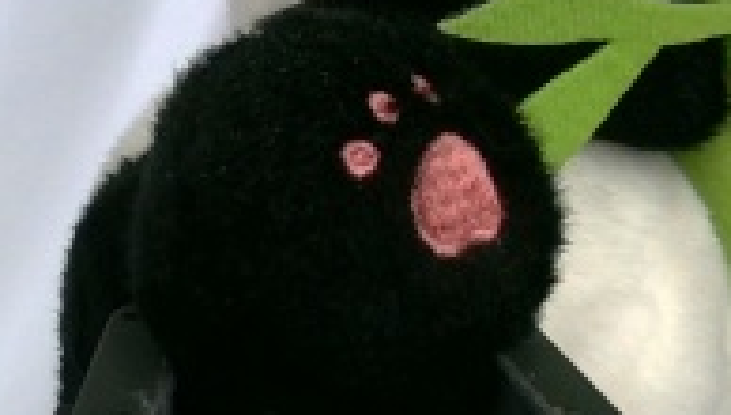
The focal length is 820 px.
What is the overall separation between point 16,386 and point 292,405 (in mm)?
159

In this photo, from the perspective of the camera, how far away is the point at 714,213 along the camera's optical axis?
0.413ft

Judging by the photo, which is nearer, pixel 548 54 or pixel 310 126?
pixel 310 126

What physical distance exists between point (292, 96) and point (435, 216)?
0.019 meters

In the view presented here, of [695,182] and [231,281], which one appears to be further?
[695,182]

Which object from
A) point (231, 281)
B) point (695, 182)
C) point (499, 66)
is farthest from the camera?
point (695, 182)

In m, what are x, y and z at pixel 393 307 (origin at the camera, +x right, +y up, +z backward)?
(0.003, -0.010, -0.082)

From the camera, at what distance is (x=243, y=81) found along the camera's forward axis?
0.279 ft

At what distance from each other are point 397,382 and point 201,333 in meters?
0.021

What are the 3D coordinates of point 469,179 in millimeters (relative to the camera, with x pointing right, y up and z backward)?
(10, 3, -87)

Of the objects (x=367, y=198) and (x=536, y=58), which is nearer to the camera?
(x=367, y=198)

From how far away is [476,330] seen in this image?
86 mm

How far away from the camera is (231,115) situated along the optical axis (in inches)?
3.27

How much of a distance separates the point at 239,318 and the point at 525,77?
4.8cm

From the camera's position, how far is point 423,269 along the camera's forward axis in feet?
0.275

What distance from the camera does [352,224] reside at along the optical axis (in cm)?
8.2

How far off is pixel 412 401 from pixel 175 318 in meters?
0.027

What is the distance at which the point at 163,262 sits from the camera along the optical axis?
0.274 ft

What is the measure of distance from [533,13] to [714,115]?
0.032 m

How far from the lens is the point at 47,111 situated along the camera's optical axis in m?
0.266

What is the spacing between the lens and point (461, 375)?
0.087 m

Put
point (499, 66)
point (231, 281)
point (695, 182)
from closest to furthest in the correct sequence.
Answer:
point (231, 281) → point (499, 66) → point (695, 182)

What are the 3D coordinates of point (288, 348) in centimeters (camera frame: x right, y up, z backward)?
(-0.8, -1.4, -8.1)
